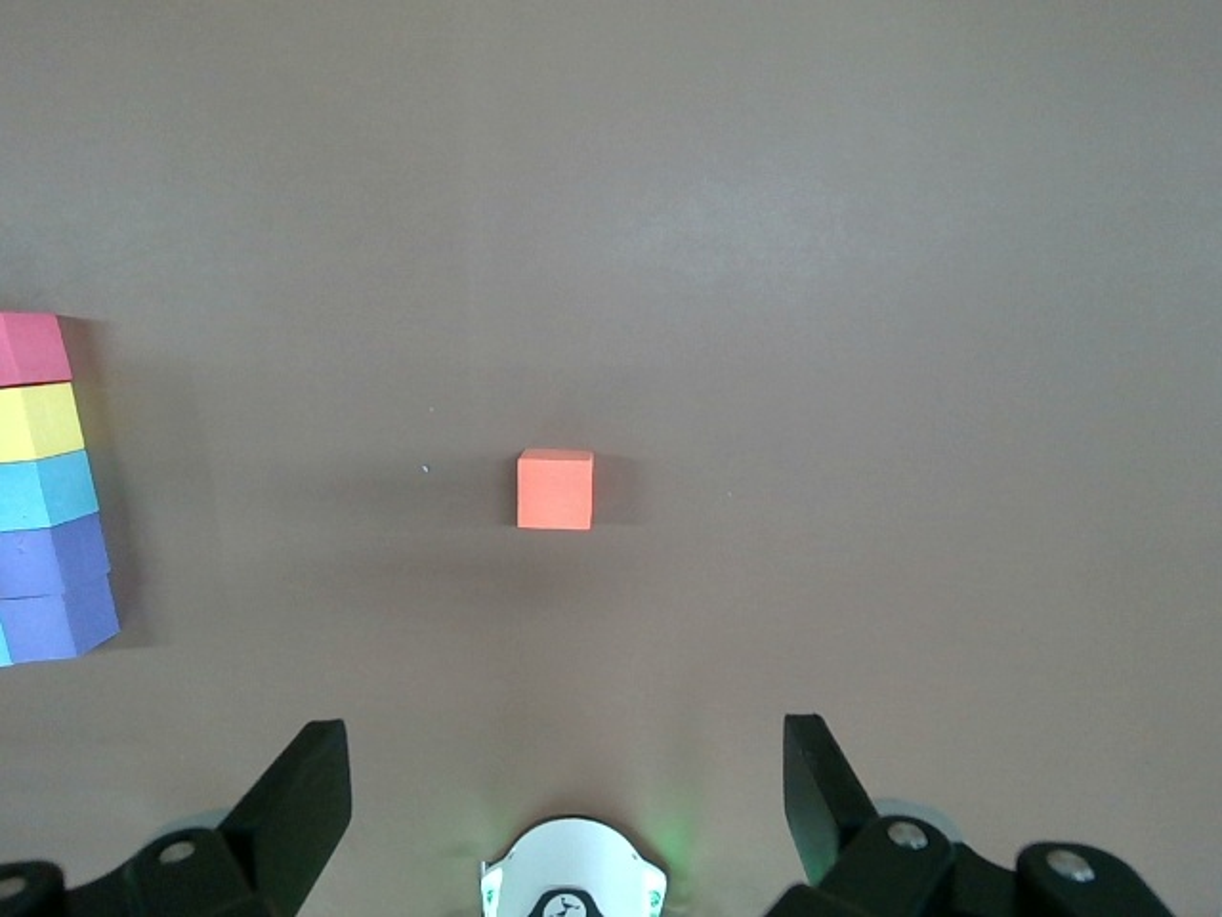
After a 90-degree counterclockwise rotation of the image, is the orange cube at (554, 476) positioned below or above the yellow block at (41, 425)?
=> above
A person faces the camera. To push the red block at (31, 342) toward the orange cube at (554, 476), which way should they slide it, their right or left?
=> left
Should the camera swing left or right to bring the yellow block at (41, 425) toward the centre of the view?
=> left
